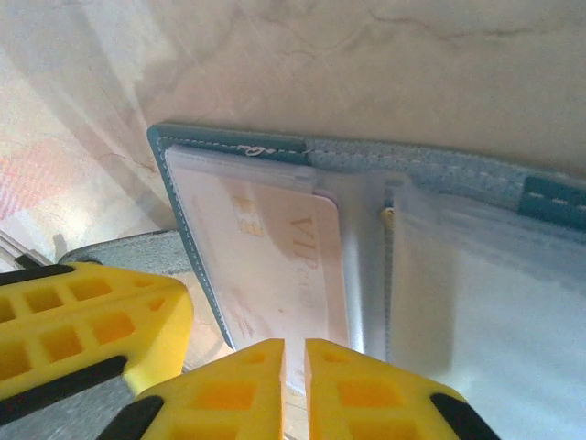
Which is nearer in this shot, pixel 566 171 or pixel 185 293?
pixel 566 171

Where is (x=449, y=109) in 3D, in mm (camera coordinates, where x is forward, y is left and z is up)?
(61, -28, 19)

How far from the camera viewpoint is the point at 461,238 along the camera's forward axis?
0.207 feet

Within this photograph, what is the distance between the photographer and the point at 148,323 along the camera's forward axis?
0.332ft

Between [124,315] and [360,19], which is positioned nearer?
[360,19]

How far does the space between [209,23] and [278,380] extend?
0.078 meters

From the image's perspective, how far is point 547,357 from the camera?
6.3 centimetres

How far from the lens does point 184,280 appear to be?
0.531 ft

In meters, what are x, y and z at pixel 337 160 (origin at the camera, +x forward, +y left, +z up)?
(0.077, -0.010, 0.013)

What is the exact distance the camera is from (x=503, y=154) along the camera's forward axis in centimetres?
6.0

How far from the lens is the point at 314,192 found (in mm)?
80

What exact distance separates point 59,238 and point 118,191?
0.419 ft

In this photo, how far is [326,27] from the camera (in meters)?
0.066

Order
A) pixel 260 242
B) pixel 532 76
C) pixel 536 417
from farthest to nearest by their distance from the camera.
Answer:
1. pixel 260 242
2. pixel 536 417
3. pixel 532 76

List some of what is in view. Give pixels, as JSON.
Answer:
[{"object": "clear sleeve", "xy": [362, 266]}]

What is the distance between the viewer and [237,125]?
0.302 feet

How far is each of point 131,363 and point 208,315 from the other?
0.081m
